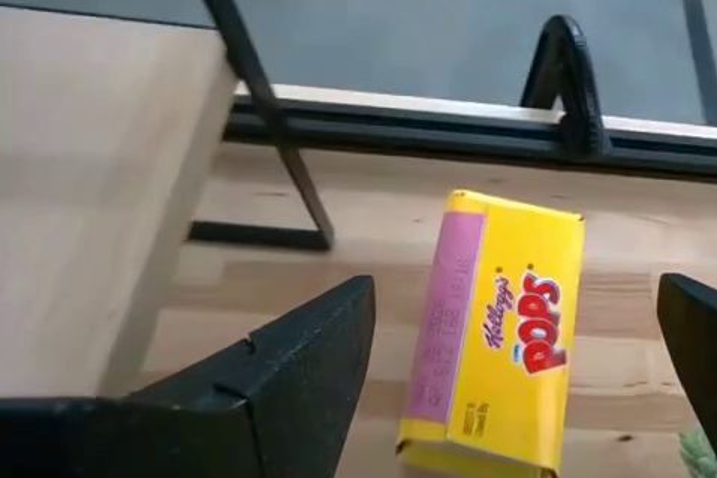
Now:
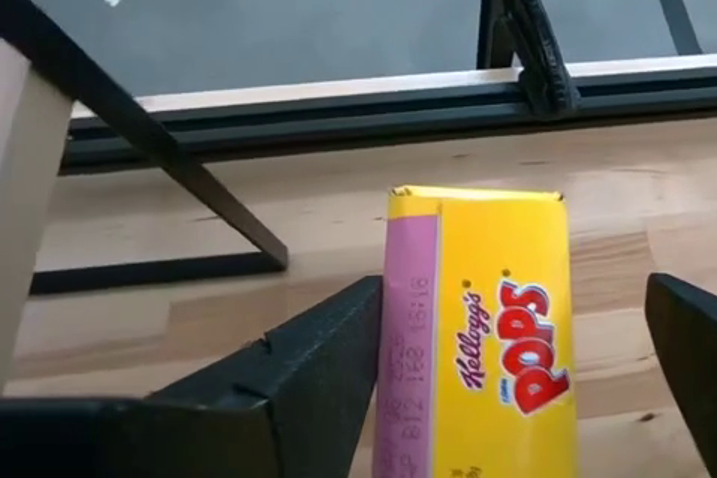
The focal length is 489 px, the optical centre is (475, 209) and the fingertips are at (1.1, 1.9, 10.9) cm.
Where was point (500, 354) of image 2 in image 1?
[517, 326]
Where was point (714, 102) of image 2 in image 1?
out of view
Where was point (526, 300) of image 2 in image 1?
[542, 290]
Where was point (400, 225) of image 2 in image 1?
[453, 218]
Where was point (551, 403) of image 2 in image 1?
[550, 370]
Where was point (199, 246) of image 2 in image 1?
[265, 217]
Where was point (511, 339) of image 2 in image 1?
[526, 316]
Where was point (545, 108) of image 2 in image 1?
[578, 151]
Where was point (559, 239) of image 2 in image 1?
[575, 250]
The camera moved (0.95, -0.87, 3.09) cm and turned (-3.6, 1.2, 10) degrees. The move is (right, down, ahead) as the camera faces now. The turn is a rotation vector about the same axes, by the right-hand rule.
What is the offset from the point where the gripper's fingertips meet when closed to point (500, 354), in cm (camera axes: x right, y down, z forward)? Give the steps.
Match in image 1: (517, 326)
Lens distortion: small
Without the rotation = (517, 326) rotated by (3.6, -1.2, -10) degrees = (523, 286)
Disparity in y = 286 - 354 = -68 px
Pixels from centre = 286 - 209 = 77 px
Depth = (focal length * move down - pixels from centre * move ahead) / disparity = (489 * (-0.87) - 77 * 3.09) / (-68) = (-425.43 - 237.93) / (-68) = -663.36 / (-68) = 9.8 cm
Right of the camera = (x - centre x) * depth / focal length = (500 - 475) * 9.8 / 489 = 0.5 cm
Down from the camera = (y - centre y) * depth / focal length = (354 - 209) * 9.8 / 489 = 2.9 cm
Offset = (right, down, depth) - fingertips = (0.5, 2.9, 9.8) - (1.1, 1.9, 10.9) = (-0.6, 1.0, -1.1) cm
Would the fingertips close on that exact spot? yes
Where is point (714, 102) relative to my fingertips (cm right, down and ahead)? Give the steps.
Match in image 1: out of view, so can't triangulate
Depth: about 25.6 cm
Right of the camera = (x - centre x) * depth / focal length = (714 - 475) * 25.6 / 489 = 12.5 cm
Down from the camera = (y - centre y) * depth / focal length = (102 - 209) * 25.6 / 489 = -5.6 cm
Offset = (right, down, depth) - fingertips = (12.5, -5.6, 25.6) - (1.1, 1.9, 10.9) = (11.4, -7.5, 14.7) cm
Would the fingertips close on that exact spot? no
